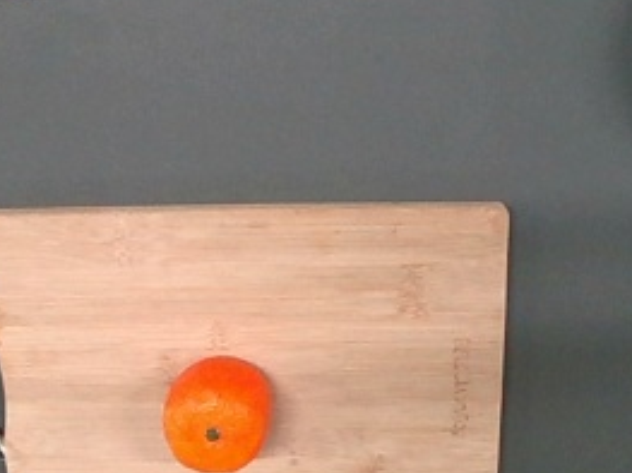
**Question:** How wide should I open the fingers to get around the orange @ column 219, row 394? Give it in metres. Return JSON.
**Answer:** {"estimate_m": 0.064}

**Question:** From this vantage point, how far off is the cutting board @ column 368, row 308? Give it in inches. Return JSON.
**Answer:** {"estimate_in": 23.1}

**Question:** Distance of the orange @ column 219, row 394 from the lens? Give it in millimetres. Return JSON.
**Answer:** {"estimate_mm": 557}

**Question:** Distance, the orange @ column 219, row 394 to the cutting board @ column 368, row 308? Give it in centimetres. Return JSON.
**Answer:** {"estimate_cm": 10.8}

